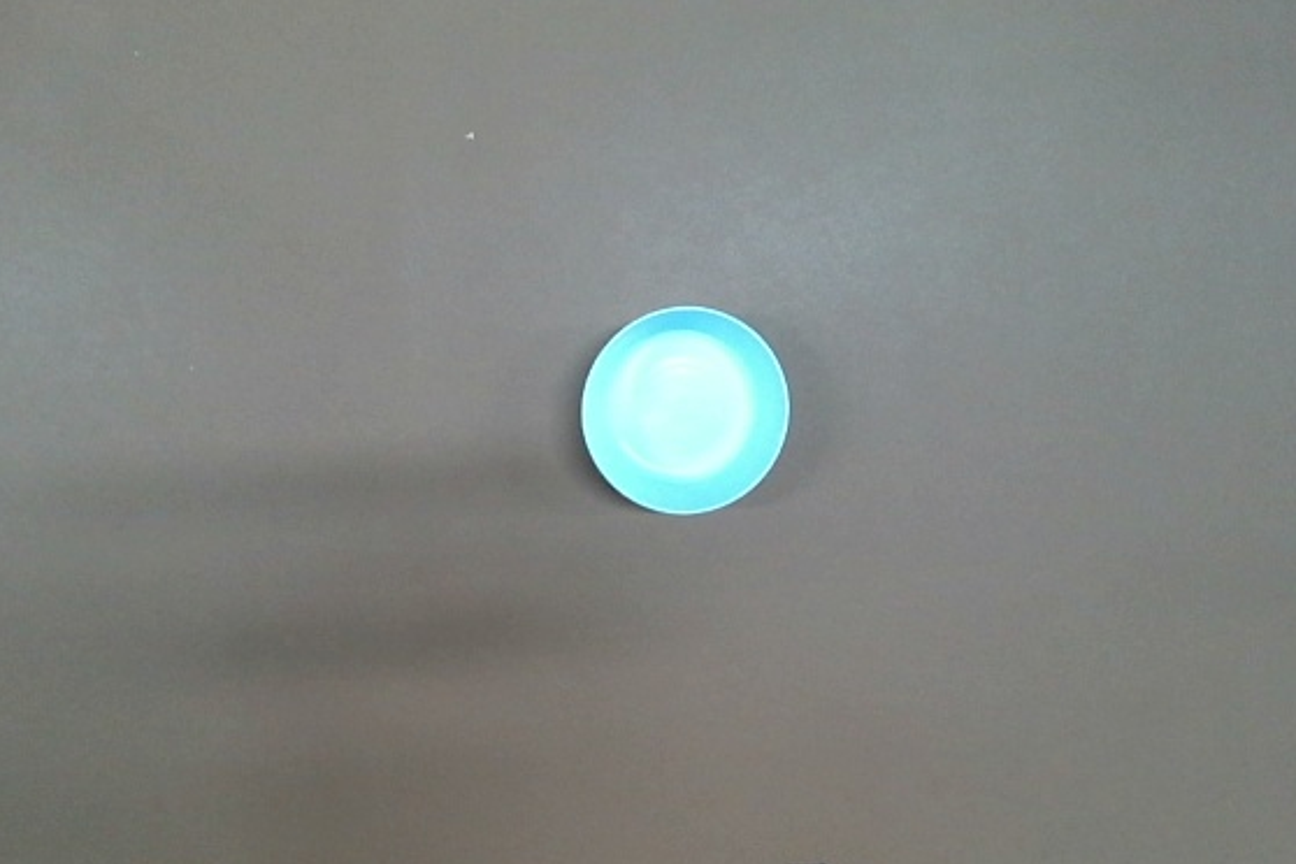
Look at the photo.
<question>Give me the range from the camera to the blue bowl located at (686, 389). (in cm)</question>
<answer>It's 55.4 cm away.</answer>
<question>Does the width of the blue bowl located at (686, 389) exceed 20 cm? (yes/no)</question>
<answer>No.</answer>
